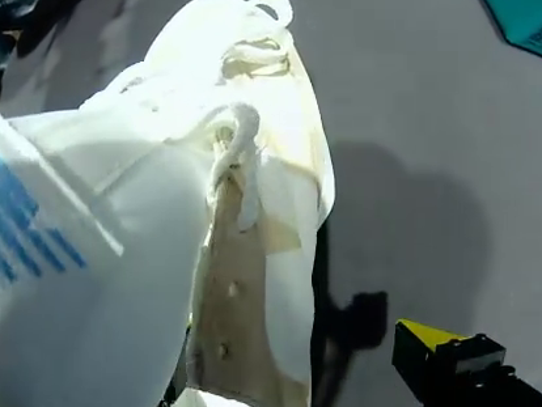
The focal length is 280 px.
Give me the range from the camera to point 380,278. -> 6.1 in
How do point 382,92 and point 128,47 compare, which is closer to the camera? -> Point 382,92
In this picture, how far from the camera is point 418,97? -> 6.4 in
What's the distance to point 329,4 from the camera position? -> 7.0 in
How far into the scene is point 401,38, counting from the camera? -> 6.6 in
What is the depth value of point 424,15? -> 6.7 in
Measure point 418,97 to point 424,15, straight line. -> 3.7 in
